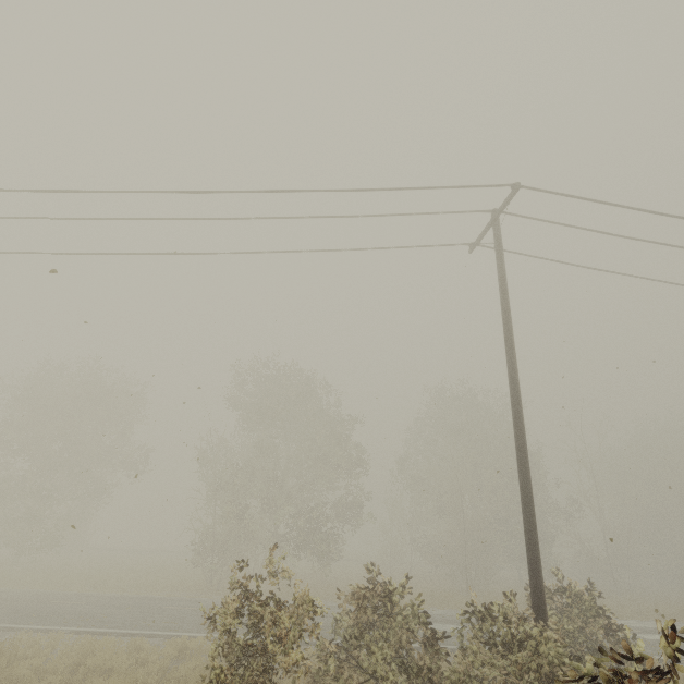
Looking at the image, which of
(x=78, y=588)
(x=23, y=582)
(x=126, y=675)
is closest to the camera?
(x=126, y=675)

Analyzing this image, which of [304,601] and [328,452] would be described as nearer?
[304,601]

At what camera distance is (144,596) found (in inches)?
712

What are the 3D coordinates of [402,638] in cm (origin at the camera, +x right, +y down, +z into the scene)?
(115, 571, 663)

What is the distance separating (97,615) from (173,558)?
30.0m

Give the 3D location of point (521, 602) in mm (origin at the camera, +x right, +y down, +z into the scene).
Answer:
(11186, 16476, 21806)

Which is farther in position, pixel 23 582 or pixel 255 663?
pixel 23 582

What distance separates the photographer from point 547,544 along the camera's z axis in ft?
92.7

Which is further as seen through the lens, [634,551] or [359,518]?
[634,551]

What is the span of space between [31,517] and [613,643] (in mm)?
33697

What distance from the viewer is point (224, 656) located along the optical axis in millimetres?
4996

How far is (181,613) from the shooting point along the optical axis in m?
14.5

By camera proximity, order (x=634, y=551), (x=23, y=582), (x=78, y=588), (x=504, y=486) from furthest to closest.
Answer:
(x=634, y=551), (x=504, y=486), (x=23, y=582), (x=78, y=588)

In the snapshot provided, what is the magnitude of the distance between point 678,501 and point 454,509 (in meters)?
20.0

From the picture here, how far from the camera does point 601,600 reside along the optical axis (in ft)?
76.4

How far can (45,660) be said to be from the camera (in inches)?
382

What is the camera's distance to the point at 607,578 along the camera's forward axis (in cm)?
2799

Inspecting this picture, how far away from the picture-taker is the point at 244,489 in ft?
84.6

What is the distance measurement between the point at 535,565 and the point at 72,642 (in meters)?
14.5

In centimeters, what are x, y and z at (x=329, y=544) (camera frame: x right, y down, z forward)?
(-82, 1316, 2234)

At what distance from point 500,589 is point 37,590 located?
31584 mm
